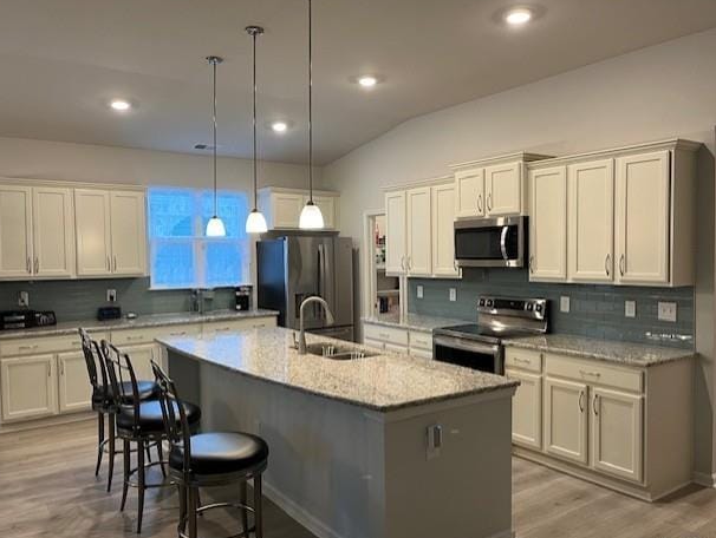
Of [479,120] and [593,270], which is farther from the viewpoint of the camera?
[479,120]

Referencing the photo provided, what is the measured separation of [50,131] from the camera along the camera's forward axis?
17.7 ft

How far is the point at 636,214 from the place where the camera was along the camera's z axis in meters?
3.71

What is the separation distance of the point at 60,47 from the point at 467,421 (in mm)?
3542

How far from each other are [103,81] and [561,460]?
4.43 meters

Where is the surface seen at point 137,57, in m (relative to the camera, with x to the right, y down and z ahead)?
(-1.55, -1.50, 4.05)

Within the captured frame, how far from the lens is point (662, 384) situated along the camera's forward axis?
3516mm

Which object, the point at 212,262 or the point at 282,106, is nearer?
the point at 282,106

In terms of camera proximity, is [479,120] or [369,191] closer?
[479,120]

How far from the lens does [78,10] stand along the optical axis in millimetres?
3323

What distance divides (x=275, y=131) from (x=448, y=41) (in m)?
2.58

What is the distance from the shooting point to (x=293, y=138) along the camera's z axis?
6258mm

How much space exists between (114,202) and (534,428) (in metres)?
4.42

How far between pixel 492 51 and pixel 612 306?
203 centimetres

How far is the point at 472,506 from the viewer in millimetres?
2793

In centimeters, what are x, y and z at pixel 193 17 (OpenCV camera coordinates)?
(-99, -152, 345)

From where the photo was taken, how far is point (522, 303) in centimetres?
475

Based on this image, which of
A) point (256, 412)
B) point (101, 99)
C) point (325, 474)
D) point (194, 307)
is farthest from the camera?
point (194, 307)

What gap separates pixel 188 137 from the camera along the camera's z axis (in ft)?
19.3

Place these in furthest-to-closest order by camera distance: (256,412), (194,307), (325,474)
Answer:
(194,307)
(256,412)
(325,474)

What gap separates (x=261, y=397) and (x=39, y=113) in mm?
3345

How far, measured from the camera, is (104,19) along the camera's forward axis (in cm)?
345

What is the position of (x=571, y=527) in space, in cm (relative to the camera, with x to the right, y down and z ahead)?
(119, 145, 317)
